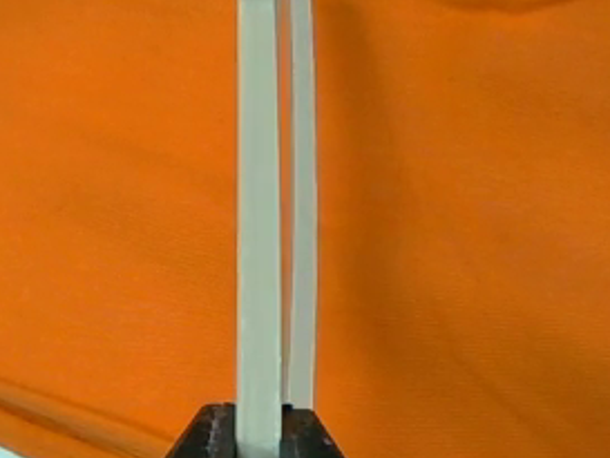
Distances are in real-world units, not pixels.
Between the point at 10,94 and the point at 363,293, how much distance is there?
186mm

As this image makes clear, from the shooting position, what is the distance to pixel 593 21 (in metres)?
0.334

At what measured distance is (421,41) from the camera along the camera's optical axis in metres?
0.349

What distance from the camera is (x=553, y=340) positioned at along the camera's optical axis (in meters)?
0.292

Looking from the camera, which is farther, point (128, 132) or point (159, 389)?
point (128, 132)

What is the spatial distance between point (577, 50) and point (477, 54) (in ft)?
0.118

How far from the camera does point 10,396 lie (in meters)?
0.332

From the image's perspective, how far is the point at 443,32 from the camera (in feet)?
1.145

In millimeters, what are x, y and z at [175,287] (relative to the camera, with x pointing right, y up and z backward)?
(-49, -22, -332)

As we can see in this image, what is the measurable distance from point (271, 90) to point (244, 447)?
61 mm

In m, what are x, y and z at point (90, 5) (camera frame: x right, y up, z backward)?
(-0.094, 0.098, -0.391)

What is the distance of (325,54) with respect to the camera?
1.156ft

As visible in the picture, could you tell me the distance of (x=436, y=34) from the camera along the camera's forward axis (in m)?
0.349

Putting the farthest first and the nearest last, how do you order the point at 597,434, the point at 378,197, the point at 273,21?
the point at 378,197
the point at 597,434
the point at 273,21

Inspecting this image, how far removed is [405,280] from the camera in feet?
1.021

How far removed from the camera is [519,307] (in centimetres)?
29.9

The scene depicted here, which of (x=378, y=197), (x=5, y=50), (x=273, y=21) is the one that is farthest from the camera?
(x=5, y=50)

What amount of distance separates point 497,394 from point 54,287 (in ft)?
0.570

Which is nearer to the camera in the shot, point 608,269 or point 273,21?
point 273,21

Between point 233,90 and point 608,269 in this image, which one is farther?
point 233,90

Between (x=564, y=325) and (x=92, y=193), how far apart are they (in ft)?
0.621

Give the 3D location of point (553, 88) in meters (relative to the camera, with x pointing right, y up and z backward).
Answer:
(0.089, 0.050, -0.327)

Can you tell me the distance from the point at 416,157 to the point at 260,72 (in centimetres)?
18.6
